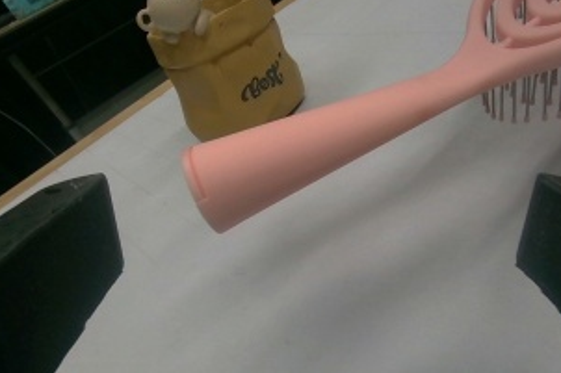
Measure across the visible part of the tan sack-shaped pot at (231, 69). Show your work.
Physical span ≈ 7.0 cm
Opposite edges: (176, 88), (280, 39)
Apparent span = √((280 - 176)² + (88 - 39)²) = 115 px
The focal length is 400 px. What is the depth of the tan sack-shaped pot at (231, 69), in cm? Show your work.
Distance = focal length · physical span / apparent span = 400 · 7.0 / 115 = 24.3 cm
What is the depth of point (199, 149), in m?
0.127
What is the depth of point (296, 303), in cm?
15.8
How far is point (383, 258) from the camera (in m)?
0.158
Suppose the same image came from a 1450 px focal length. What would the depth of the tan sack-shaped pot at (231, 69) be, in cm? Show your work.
Distance = focal length · physical span / apparent span = 1450 · 7.0 / 115 = 88.3 cm
